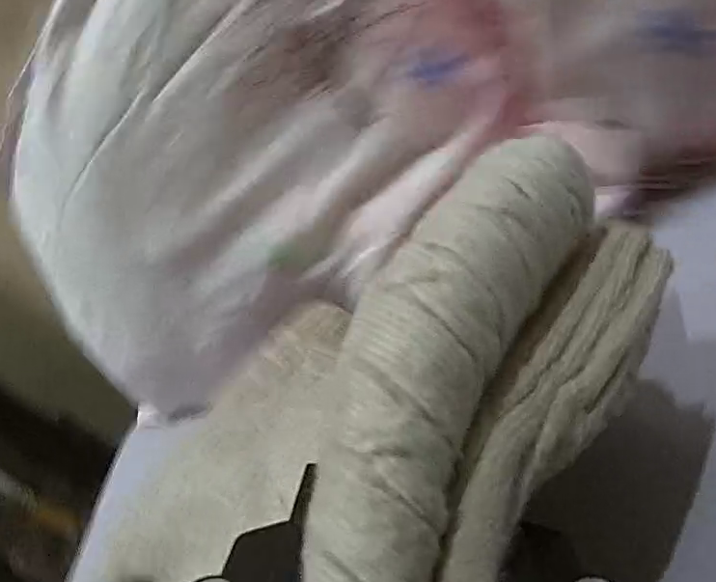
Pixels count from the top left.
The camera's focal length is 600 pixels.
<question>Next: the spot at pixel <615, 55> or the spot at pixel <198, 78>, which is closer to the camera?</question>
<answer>It looks like the spot at pixel <615, 55> is nearer.</answer>
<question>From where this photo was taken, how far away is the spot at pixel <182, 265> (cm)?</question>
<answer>Around 37.7 centimetres.</answer>
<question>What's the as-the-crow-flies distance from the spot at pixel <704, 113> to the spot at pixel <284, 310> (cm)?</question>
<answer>Estimated: 26.3 centimetres.</answer>
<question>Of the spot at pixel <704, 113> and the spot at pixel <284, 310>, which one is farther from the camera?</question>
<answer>It would be the spot at pixel <284, 310>.</answer>
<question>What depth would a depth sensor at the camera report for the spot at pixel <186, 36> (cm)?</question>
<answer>It's 28.7 centimetres away.</answer>
